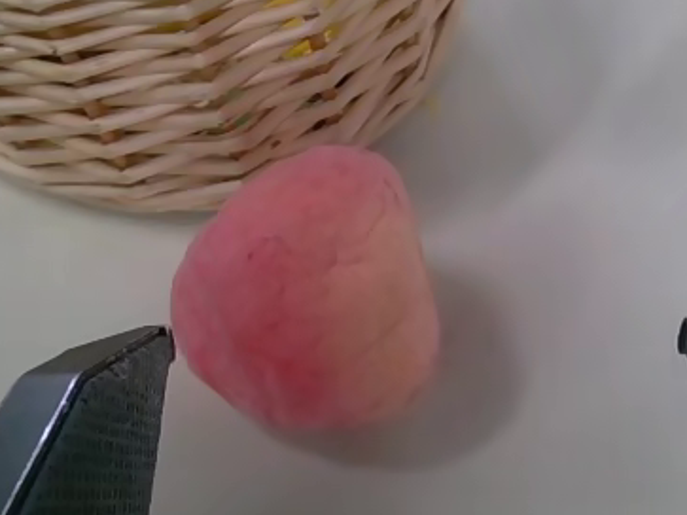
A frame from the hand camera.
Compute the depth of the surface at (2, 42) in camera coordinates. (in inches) 7 in
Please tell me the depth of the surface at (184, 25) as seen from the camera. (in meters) 0.18 m
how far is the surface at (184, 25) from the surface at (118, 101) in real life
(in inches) 1 in
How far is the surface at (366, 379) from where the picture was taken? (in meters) 0.16 m
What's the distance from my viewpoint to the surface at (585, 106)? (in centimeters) 27 cm
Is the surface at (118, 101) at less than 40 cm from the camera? Yes
